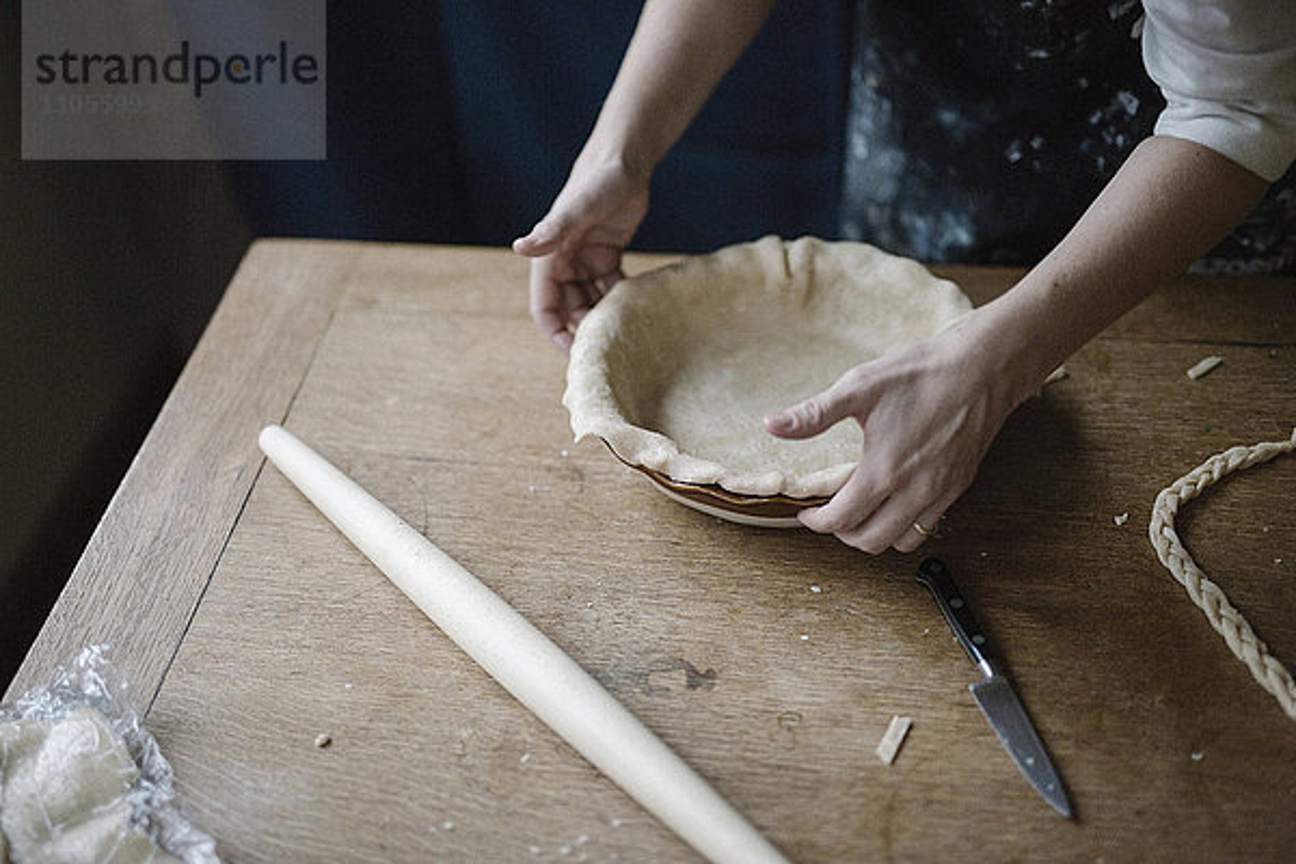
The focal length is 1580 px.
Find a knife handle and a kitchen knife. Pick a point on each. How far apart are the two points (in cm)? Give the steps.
Knife handle: pixel (957, 612), depth ≈ 90.3 cm
Kitchen knife: pixel (994, 690), depth ≈ 86.9 cm
Gap in the image plane ≈ 4.1 cm
Depth gap = 90.3 − 86.9 = 3.4 cm
Straight-line distance = √(gap in the image plane² + depth gap²) = √(4.1² + 3.4²) = 5.3 cm
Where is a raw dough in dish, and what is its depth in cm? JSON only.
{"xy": [746, 359], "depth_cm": 106.3}
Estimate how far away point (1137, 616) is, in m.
0.904
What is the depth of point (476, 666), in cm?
90.3
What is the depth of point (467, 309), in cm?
114.9
